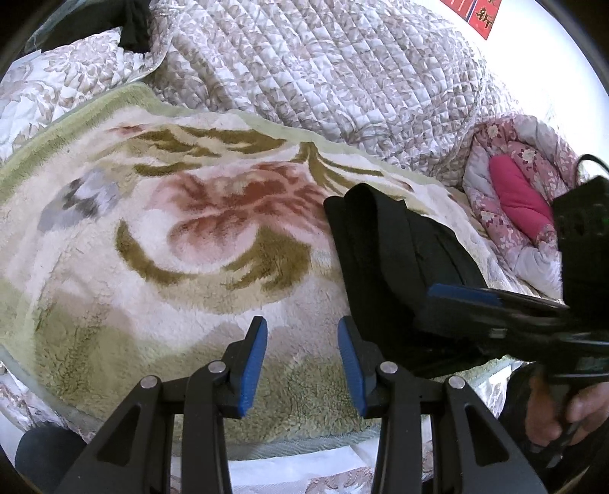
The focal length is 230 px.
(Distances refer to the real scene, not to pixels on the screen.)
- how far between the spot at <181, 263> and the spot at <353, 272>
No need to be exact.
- 0.14 metres
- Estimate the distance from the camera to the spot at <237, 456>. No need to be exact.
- 0.09 metres
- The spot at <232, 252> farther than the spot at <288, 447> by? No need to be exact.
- 0.08 metres
